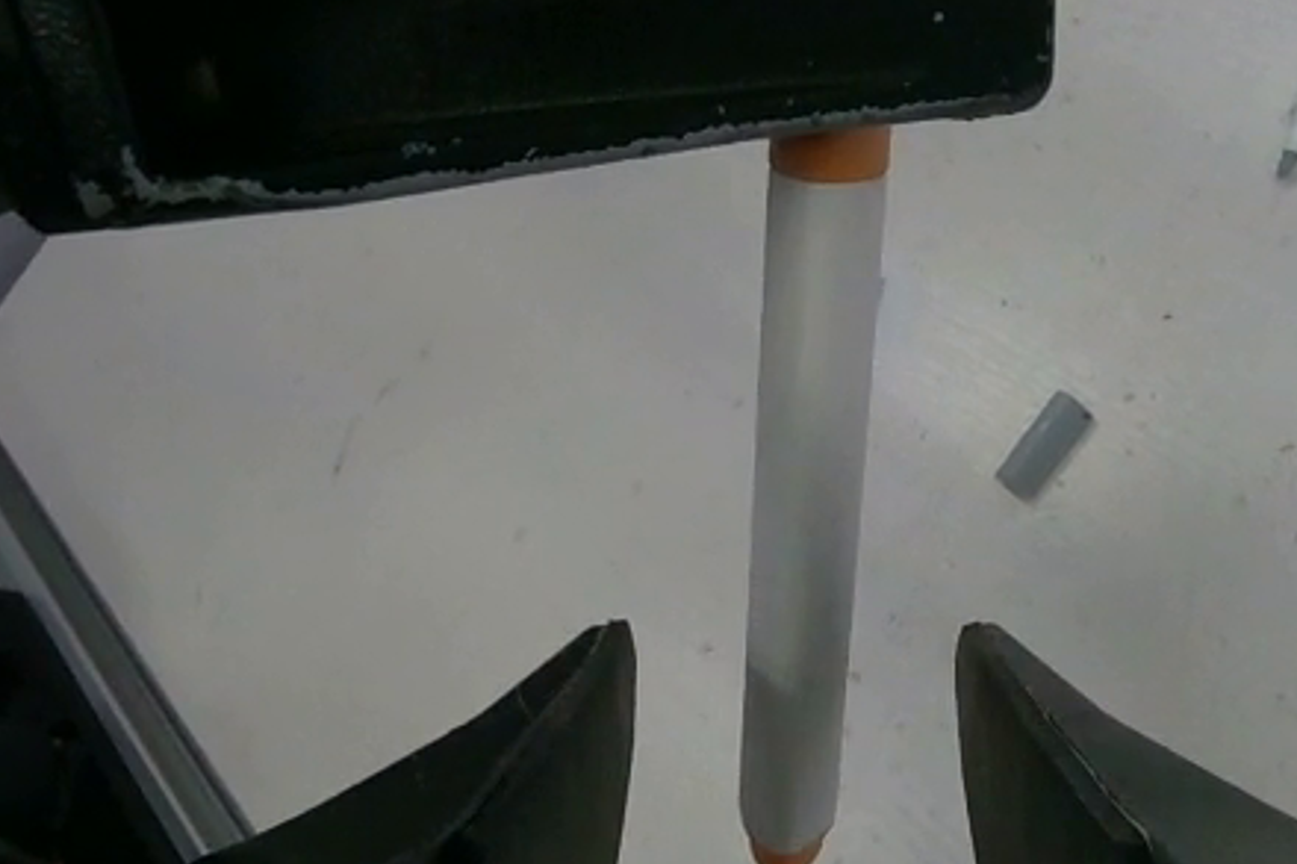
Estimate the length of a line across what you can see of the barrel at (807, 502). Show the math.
Real size ≈ 1.2 cm
Endpoints: (751, 500), (860, 505)
Size in pixels = sqrt((860 - 751)^2 + (505 - 500)^2) = 109 px
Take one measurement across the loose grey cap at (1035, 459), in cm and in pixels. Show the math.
Real size ≈ 3.2 cm
Endpoints: (1011, 493), (1080, 401)
Size in pixels = sqrt((1080 - 1011)^2 + (493 - 401)^2) = 115 px
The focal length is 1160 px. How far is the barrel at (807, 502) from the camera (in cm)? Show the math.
Depth = focal length * real size / size in pixels = 1160 * 1.2 / 109 = 12.8 cm
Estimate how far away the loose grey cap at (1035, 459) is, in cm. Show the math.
Depth = focal length * real size / size in pixels = 1160 * 3.2 / 115 = 32.3 cm
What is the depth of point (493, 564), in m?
0.403
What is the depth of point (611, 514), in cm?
38.8
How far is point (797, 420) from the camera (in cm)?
12.5
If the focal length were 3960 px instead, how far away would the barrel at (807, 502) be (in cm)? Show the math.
Depth = focal length * real size / size in pixels = 3960 * 1.2 / 109 = 43.6 cm
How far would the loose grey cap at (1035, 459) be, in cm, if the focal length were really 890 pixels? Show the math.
Depth = focal length * real size / size in pixels = 890 * 3.2 / 115 = 24.8 cm
